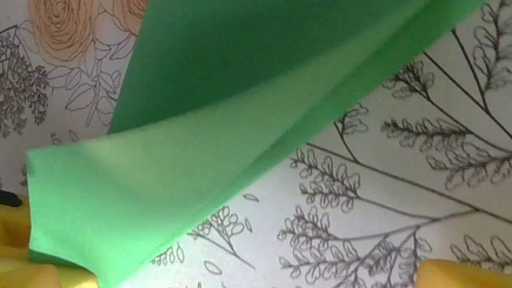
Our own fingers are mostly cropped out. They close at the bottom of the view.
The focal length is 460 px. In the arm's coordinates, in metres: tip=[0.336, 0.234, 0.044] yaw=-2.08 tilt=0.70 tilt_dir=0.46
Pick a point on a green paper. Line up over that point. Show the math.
Green paper: at (291, 1)
Where the gripper would land: (305, 240)
Gap right in the image ≈ -0.001 m
Gap up in the image ≈ 0.061 m
Image right, in the arm's axes = (cos(yaw), sin(yaw)) = (cos(-2.08), sin(-2.08)) = (-0.487, -0.873)
Image up, in the arm's axes = (-sin(yaw), cos(yaw)) = (0.873, -0.487)
Move = gap right × image right + gap up × image up = -0.001 × (-0.487, -0.873) + 0.061 × (0.873, -0.487) = (0.054, -0.029) m
Target = tip + move = (0.336, 0.234) + (0.054, -0.029) = (0.390, 0.205) m
Length of the move = √(0.054² + (-0.029)²) = 0.061 m
Lined up to begin with (within 0.02 m)? 0.061 ≥ 0.02, so no
